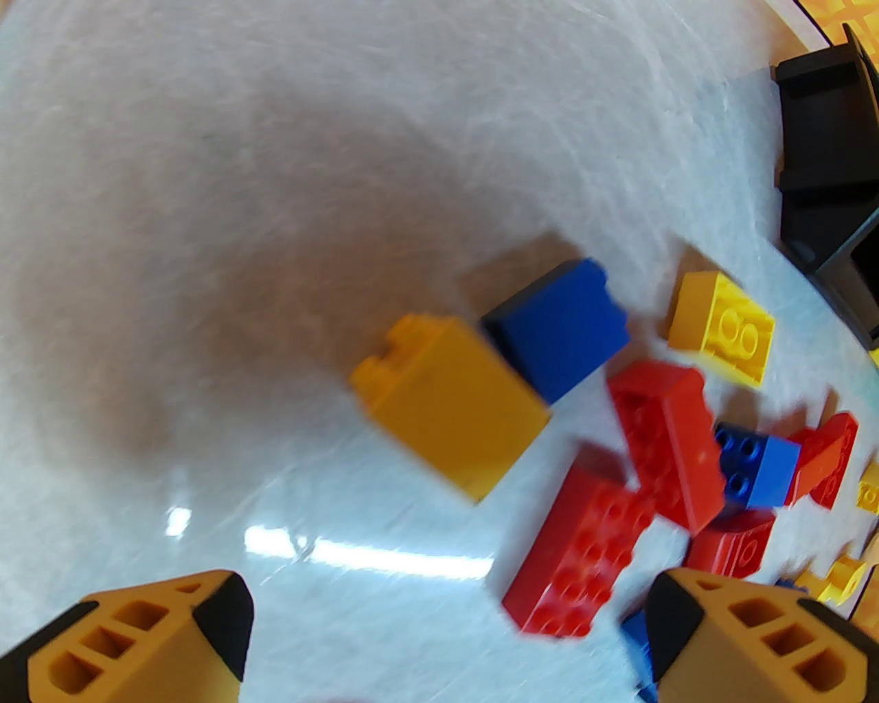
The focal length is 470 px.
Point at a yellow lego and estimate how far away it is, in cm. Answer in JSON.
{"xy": [441, 391], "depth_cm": 11.1}
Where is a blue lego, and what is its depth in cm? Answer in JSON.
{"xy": [758, 465], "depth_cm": 15.4}
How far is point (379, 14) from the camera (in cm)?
12.1
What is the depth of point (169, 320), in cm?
11.7
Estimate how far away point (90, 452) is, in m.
0.113
